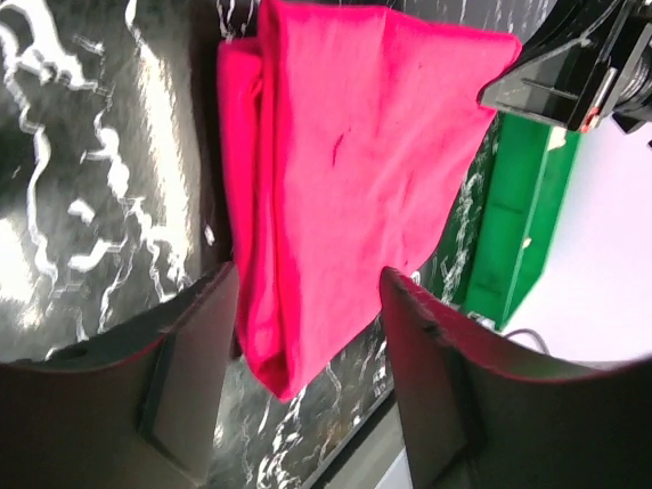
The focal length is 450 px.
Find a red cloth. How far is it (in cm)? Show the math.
Pixel: (353, 123)
Endpoints: (246, 357), (386, 9)
Size in the image = √((386 - 246)² + (357 - 9)²) = 375 px
Actual size ≈ 21.7 cm
Depth = focal length × actual size / size in the image = 450 × 21.7 / 375 = 26.0 cm
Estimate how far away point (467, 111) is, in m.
0.34
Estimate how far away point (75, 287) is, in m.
0.18
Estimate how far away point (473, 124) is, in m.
0.35
